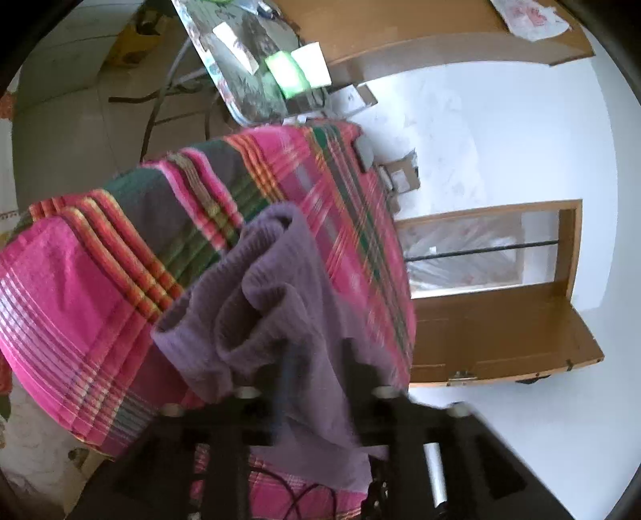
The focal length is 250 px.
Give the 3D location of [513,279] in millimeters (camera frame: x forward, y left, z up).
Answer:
(1699, -1764, 11)

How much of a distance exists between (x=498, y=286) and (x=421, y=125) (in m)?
1.550

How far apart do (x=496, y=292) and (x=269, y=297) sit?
227.4 centimetres

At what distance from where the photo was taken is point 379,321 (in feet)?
1.537

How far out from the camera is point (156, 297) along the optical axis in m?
0.119

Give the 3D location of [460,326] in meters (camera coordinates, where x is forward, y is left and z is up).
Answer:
(1.572, -1.053, -0.333)

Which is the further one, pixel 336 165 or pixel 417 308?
pixel 417 308

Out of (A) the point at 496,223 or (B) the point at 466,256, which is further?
(B) the point at 466,256

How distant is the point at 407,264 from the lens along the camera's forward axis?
2.052m

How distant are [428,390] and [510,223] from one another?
1.430 metres

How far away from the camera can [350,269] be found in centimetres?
36.5

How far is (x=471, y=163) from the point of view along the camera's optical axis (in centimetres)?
116.2

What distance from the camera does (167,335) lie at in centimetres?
10.5

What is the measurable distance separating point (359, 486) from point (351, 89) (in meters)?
1.618

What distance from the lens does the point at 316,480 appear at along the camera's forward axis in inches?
8.47

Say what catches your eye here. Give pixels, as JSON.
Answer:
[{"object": "cloth", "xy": [281, 304]}]

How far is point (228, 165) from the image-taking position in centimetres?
17.2

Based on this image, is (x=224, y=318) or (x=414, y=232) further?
(x=414, y=232)
